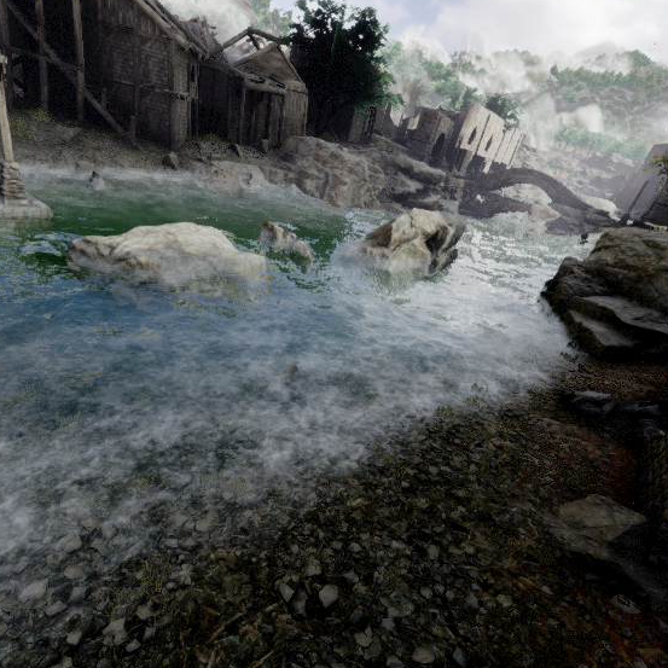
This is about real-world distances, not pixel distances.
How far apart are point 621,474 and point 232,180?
89.1 feet

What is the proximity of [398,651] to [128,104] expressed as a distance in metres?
33.5

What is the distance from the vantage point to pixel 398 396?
31.2 ft

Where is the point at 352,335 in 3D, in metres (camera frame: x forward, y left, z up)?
(13.29, -0.59, -0.08)

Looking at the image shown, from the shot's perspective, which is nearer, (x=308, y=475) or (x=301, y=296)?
(x=308, y=475)

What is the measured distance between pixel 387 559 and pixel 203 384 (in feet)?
19.3

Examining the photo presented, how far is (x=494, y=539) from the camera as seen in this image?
5.40m

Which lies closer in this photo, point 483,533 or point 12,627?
point 12,627

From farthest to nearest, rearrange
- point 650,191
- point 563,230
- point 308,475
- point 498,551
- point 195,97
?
point 650,191 → point 563,230 → point 195,97 → point 308,475 → point 498,551

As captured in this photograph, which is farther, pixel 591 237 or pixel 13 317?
pixel 591 237

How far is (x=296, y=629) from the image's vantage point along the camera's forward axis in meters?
4.15

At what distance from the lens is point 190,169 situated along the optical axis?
1060 inches

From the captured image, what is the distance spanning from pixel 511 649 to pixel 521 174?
196ft

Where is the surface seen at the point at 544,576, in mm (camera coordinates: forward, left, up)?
(5029, -2728, -3178)

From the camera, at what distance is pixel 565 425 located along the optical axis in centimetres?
882

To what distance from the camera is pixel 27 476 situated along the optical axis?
19.3ft

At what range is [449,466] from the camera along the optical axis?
7.06 metres

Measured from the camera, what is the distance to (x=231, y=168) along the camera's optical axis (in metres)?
27.8

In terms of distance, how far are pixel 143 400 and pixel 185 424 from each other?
4.53 ft

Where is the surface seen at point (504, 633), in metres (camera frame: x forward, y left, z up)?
(4.28, -1.90, -3.38)

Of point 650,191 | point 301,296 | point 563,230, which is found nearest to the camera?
point 301,296

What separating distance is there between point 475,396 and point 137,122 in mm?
29607

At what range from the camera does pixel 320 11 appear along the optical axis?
1627 inches
